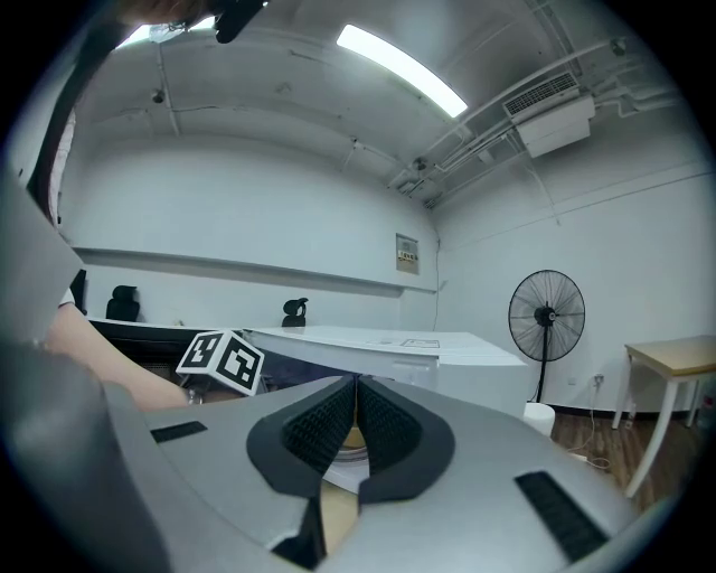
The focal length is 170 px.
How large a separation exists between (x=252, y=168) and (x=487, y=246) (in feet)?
10.382

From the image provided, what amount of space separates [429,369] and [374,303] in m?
2.098

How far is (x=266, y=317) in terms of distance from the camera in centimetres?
159.2

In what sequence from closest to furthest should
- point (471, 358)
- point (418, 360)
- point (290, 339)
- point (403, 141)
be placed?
point (471, 358) < point (418, 360) < point (290, 339) < point (403, 141)

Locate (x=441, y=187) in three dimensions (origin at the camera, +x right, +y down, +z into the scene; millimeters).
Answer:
(1393, -1684, 2452)

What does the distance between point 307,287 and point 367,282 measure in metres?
0.783

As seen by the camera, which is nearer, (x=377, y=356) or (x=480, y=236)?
(x=377, y=356)

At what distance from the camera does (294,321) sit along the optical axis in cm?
141.9

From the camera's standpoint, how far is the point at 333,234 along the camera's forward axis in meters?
1.916

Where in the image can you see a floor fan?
(545, 318)

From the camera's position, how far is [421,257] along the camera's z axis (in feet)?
8.606

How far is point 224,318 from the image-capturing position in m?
1.382

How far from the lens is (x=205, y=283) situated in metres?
1.310

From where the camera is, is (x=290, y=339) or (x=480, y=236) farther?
(x=480, y=236)

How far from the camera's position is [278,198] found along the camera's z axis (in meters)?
1.621

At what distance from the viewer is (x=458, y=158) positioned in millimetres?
1807

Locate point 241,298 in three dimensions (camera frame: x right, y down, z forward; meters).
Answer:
(-1.184, 0.118, 1.482)

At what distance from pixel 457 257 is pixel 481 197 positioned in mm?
1031
